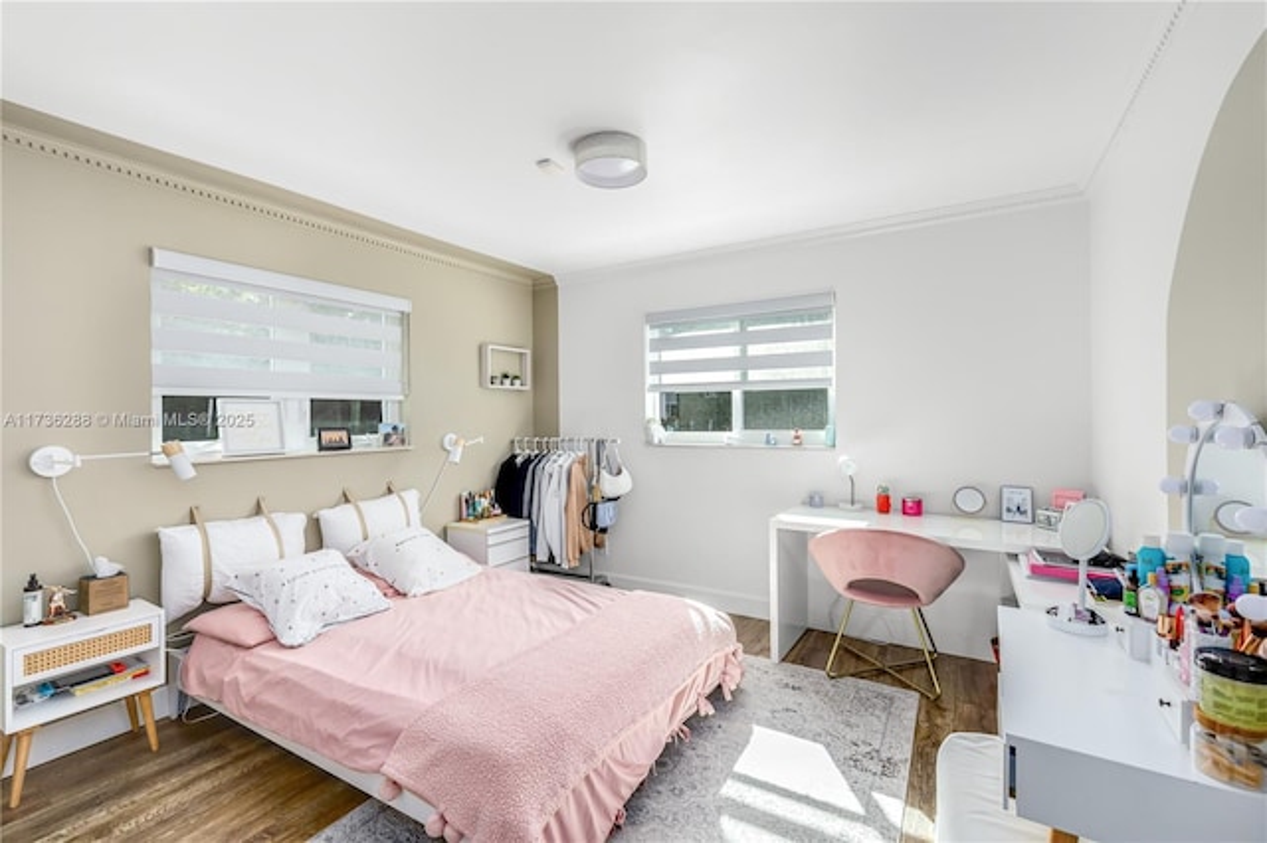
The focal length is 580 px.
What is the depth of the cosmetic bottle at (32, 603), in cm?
227.1
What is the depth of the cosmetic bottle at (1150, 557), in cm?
155.1
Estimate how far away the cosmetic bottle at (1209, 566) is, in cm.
143.4
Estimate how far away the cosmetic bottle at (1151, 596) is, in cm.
151.1
